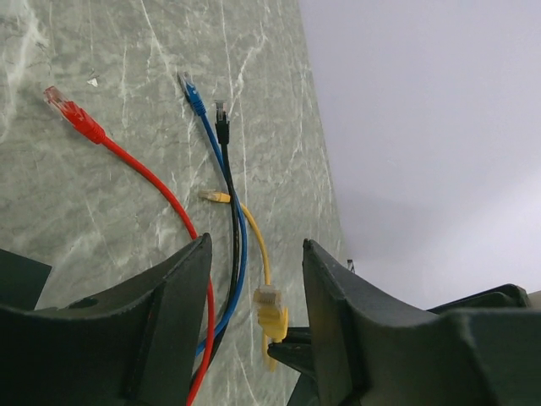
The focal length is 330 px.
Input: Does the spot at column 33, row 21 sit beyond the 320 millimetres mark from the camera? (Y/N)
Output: N
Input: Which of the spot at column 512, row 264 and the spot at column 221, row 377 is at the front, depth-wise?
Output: the spot at column 221, row 377
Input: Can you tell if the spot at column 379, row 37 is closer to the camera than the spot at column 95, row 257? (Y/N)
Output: N
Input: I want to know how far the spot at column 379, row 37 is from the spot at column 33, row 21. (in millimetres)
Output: 676 millimetres
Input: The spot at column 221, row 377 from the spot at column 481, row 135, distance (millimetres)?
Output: 669 millimetres
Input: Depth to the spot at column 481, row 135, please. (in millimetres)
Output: 670 millimetres
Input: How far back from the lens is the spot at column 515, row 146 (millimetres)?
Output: 651 millimetres
